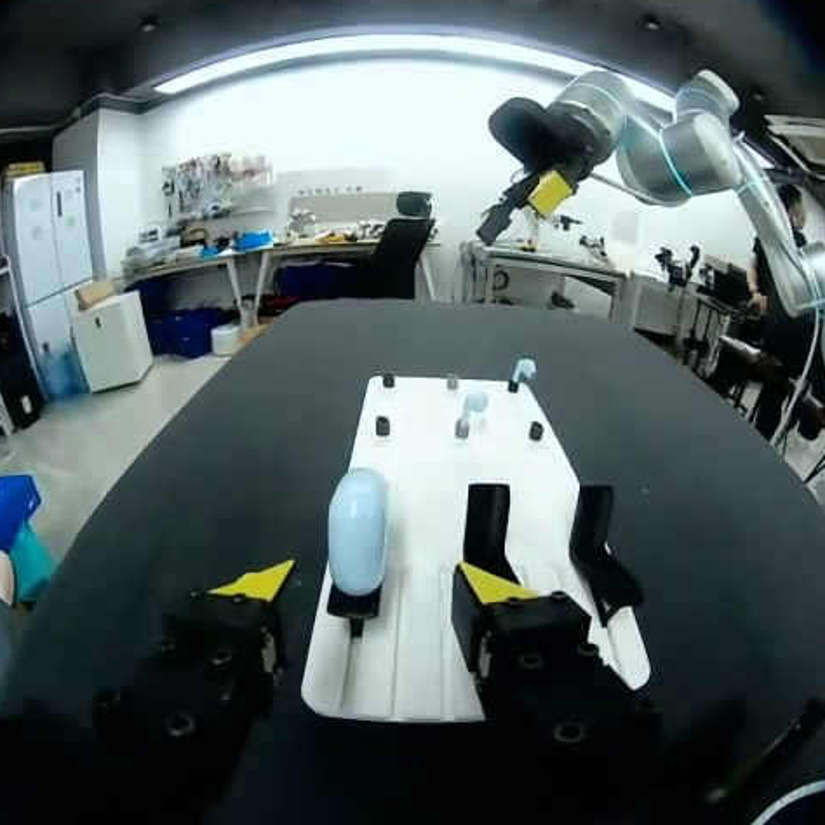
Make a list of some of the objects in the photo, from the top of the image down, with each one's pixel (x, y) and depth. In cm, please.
1. black office chair: [389, 272]; 193.9 cm
2. cardboard box: [89, 295]; 183.6 cm
3. white cabinet: [110, 338]; 192.3 cm
4. small light blue object: [524, 369]; 32.3 cm
5. small light blue object: [476, 402]; 26.0 cm
6. white plastic tray: [429, 441]; 27.1 cm
7. light blue oval object: [357, 516]; 13.9 cm

